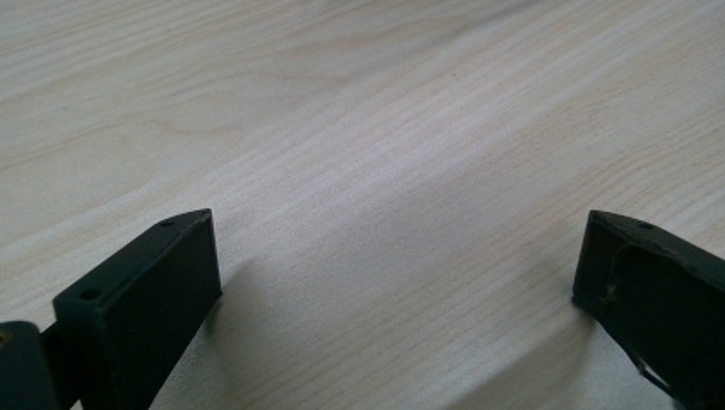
What distance is pixel (x=81, y=192) from the camera at? Reply in plain English. Answer: Pixel (x=81, y=192) has a depth from the camera of 0.115 meters.
Assess if pixel (x=81, y=29) is at a larger distance from the camera than pixel (x=666, y=359). Reply YES or NO. Answer: YES
Distance from camera: which is greater, pixel (x=616, y=390) or pixel (x=640, y=272)? Reply in plain English. Answer: Checking pixel (x=616, y=390) against pixel (x=640, y=272), the farther from the camera turns out to be pixel (x=616, y=390).
